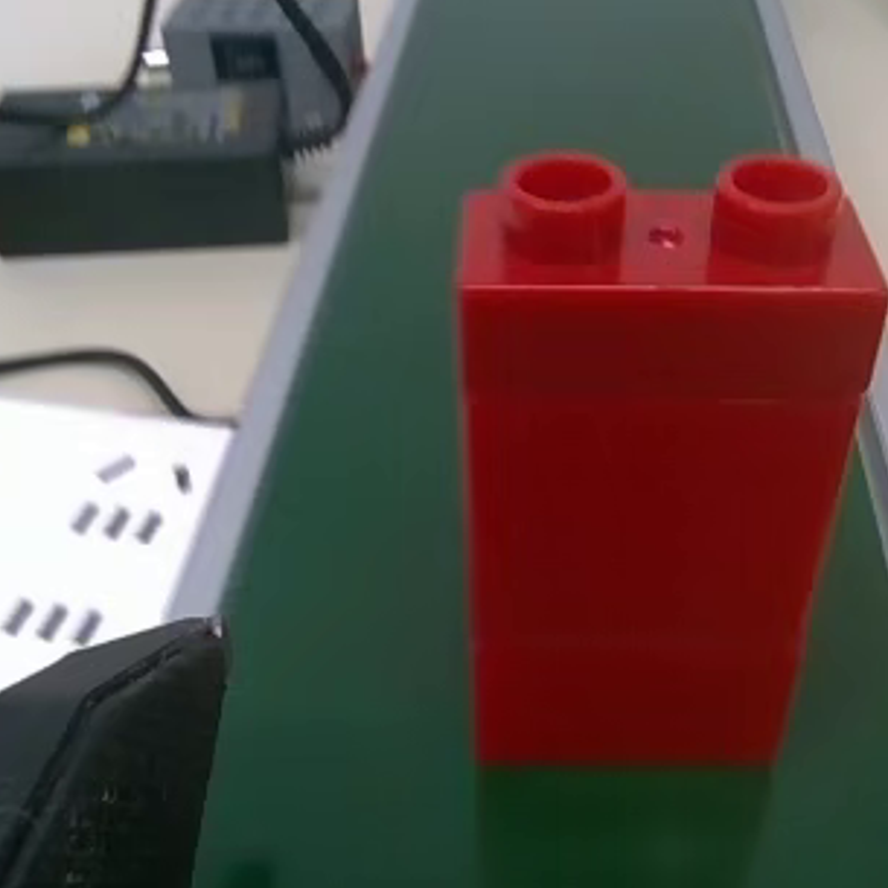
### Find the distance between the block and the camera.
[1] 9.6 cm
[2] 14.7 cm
1

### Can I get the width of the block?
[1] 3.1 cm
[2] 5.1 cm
1

